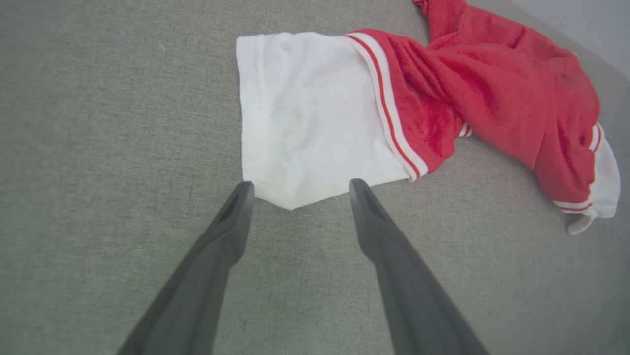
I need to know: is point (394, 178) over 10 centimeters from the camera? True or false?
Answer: true
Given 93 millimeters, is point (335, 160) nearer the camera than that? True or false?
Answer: false
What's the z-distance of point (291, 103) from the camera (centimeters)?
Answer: 16.1 centimeters
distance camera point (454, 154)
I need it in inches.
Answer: 8.3 inches
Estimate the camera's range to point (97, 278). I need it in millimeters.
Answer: 124 millimeters
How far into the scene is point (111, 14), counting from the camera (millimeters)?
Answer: 157 millimeters
